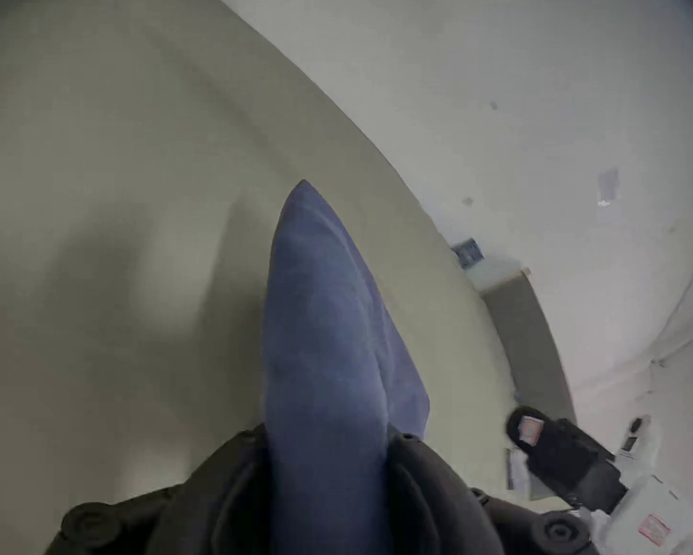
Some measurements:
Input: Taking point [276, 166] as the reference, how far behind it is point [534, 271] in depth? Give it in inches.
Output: 45.1 in
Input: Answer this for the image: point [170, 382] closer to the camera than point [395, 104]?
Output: Yes
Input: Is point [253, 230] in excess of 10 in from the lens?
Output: No
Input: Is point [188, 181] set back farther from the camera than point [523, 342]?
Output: No
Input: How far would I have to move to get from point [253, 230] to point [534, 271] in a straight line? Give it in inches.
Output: 67.5 in
